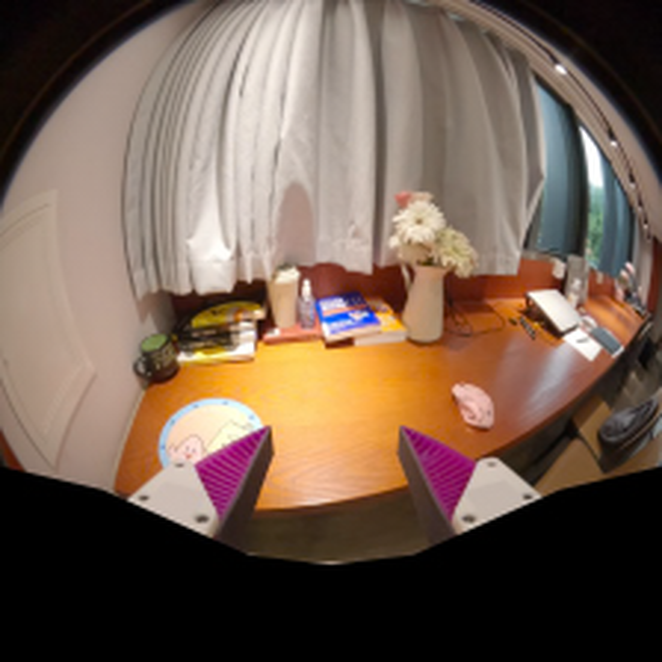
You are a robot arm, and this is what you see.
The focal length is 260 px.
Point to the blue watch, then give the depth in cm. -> not in view
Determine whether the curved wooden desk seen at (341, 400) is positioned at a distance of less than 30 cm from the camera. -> no
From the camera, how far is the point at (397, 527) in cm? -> 87.3 cm
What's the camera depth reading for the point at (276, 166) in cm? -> 47.1 cm
